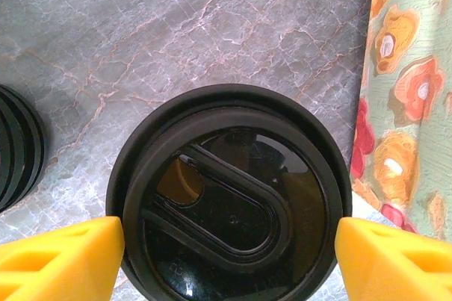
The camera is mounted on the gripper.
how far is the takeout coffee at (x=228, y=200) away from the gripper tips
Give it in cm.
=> 1
